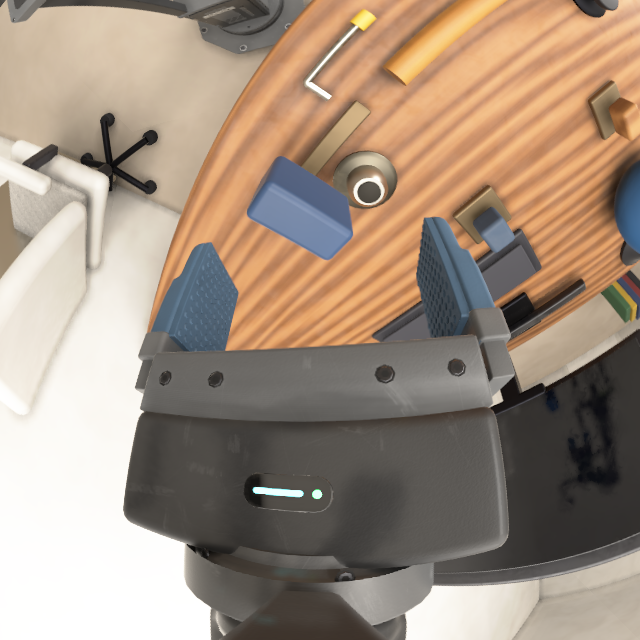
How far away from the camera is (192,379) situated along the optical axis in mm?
70

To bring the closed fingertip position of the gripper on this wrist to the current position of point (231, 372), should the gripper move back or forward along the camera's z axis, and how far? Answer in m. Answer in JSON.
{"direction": "back", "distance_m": 0.059}

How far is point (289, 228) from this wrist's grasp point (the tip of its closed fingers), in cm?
16.3

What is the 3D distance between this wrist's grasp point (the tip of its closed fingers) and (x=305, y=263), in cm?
40.7

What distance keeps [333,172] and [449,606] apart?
2050mm

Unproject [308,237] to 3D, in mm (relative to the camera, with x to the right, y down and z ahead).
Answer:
(-12, -87, 283)

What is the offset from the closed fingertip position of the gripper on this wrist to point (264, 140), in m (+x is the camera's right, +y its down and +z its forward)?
(-0.080, -0.230, 0.211)

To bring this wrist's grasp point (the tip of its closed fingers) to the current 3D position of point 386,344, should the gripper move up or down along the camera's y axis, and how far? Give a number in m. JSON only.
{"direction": "down", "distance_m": 0.036}

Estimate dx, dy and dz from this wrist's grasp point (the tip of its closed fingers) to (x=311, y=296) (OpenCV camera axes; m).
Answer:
(-0.018, -0.021, 0.470)

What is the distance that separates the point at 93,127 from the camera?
76.0 cm

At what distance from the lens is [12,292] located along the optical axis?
12.24 inches

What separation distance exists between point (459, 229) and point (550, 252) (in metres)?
0.26

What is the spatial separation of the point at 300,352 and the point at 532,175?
1.743ft

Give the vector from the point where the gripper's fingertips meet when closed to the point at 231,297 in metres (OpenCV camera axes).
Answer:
(-0.045, 0.018, 0.011)

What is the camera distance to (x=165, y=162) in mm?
983

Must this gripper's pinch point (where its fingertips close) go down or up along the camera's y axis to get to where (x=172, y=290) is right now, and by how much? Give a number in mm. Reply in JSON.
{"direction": "down", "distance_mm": 17}

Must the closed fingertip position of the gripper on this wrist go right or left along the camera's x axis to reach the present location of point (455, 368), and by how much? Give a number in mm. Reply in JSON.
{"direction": "right", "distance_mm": 33}

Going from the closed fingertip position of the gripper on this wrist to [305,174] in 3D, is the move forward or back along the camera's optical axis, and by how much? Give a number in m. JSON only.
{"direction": "forward", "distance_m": 0.167}

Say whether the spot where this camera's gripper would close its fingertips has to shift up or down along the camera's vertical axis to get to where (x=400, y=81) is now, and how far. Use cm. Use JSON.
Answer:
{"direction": "up", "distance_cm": 27.5}

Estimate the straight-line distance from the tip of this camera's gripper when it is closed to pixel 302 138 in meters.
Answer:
0.31
